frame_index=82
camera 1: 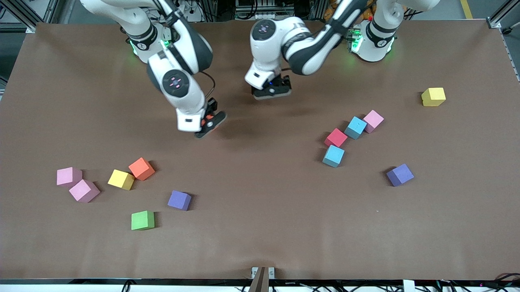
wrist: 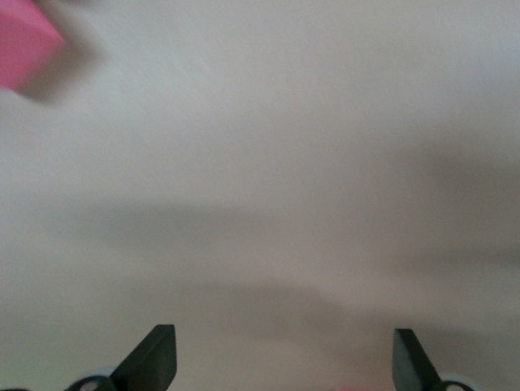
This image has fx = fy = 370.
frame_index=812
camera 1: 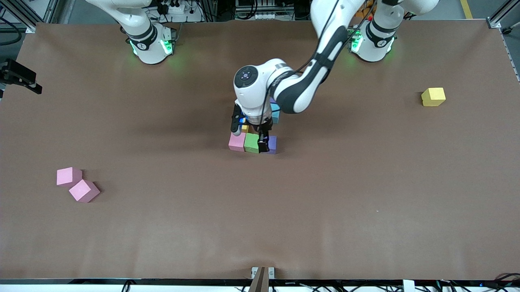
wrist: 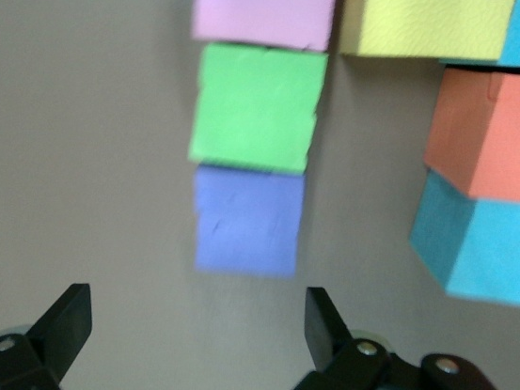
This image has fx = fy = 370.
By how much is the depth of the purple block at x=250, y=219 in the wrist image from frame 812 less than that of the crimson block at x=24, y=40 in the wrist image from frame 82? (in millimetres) 65 mm
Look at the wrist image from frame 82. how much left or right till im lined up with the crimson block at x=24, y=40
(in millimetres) 190 mm left
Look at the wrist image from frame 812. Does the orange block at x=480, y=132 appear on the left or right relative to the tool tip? right
